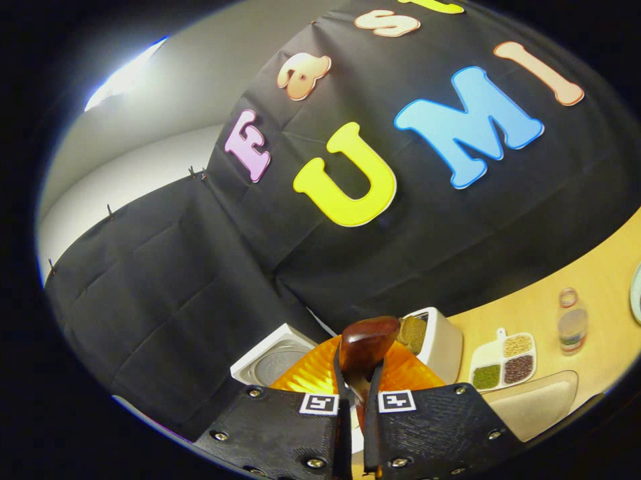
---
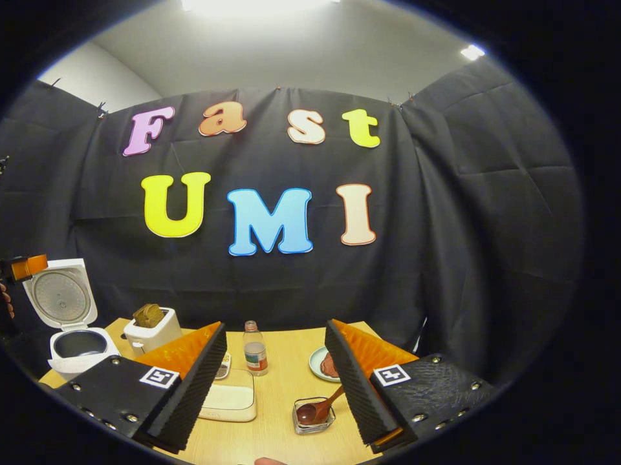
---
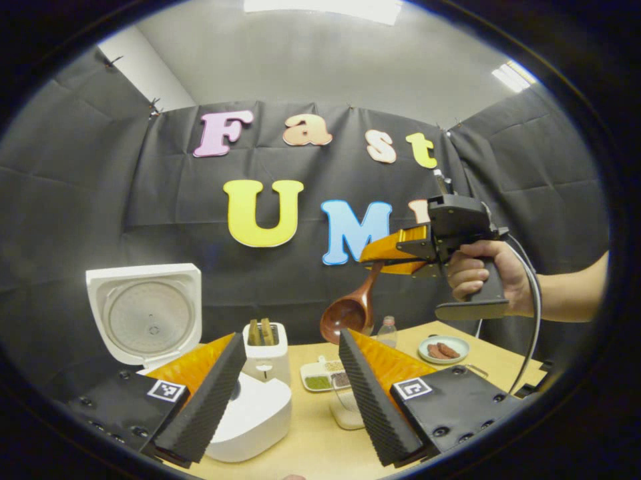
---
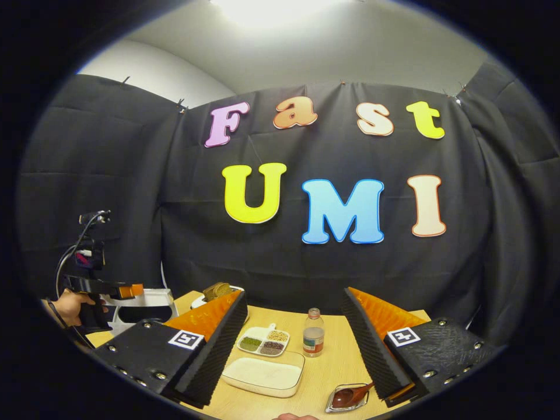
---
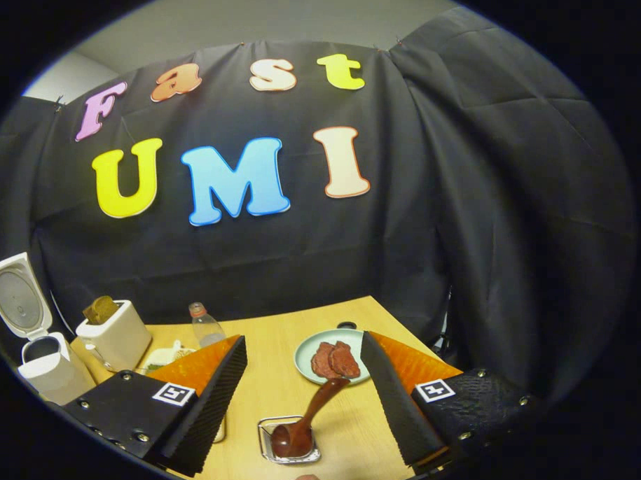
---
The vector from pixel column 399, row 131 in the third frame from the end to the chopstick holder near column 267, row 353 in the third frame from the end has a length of 56.9 inches.
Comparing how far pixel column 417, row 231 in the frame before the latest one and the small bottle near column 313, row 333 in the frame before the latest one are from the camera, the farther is pixel column 417, row 231 in the frame before the latest one.
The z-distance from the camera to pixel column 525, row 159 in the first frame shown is 12.4 inches.
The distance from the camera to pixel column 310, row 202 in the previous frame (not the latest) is 31.4 inches.
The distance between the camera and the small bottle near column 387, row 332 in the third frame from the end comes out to 21.6 inches.
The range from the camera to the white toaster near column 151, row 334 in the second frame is 14.4 inches.
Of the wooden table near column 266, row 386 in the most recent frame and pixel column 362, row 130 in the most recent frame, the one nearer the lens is the wooden table near column 266, row 386 in the most recent frame.
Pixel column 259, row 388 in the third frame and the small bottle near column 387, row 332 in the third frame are 15.4 inches apart.
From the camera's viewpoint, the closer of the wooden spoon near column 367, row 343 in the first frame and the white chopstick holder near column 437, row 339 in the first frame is the wooden spoon.
